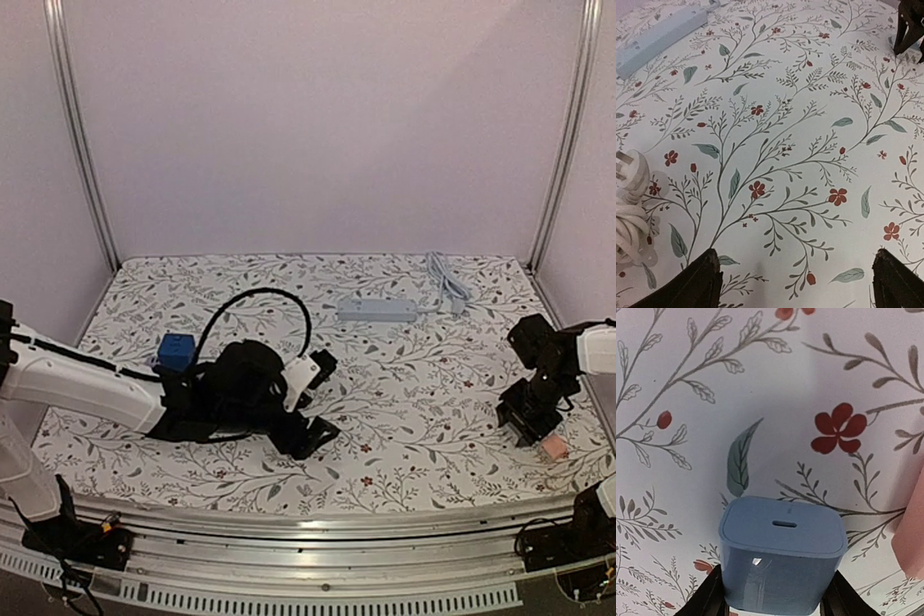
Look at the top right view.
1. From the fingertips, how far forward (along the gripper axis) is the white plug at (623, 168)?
Only counting the approach direction, the white plug at (623, 168) is forward of the fingertip plane by 6.0 cm.
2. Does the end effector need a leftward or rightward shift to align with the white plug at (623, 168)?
Relative to the gripper, the white plug at (623, 168) is on the left.
